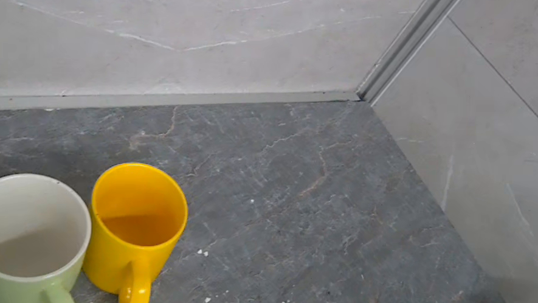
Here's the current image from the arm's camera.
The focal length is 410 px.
<question>If the pale green mug near [24, 219] is going to bump into the yellow mug near [138, 199] by moving sideways, it has to move which way in the picture, left or right?
A: left B: right</question>
<answer>B</answer>
<question>If someone blew on the pale green mug near [24, 219] from the side facing away from the middle of the photo, which way would it drift in the image, left or right?
A: left B: right</question>
<answer>B</answer>
